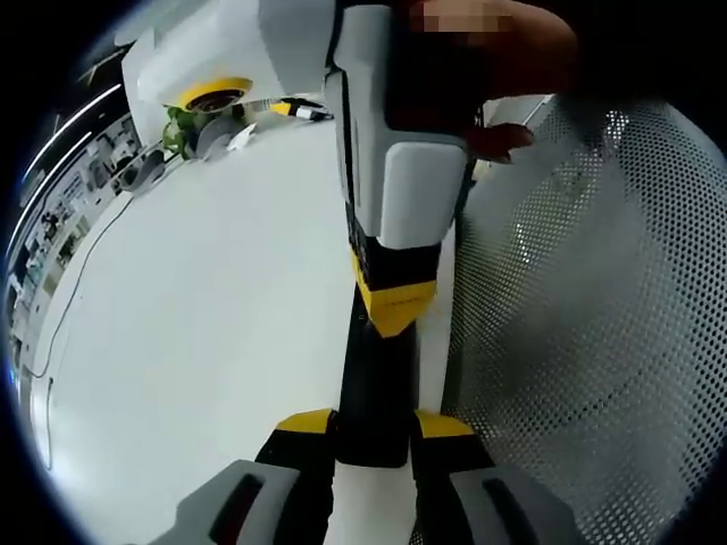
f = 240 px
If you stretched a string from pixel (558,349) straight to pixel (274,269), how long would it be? 0.20 meters
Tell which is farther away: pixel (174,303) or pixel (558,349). Pixel (174,303)
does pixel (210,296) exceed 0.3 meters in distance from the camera No
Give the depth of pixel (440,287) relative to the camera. 0.17 meters
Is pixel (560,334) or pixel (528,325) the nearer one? Pixel (560,334)
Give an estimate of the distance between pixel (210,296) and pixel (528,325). 0.24 meters
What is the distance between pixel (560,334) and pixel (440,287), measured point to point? 0.09 meters
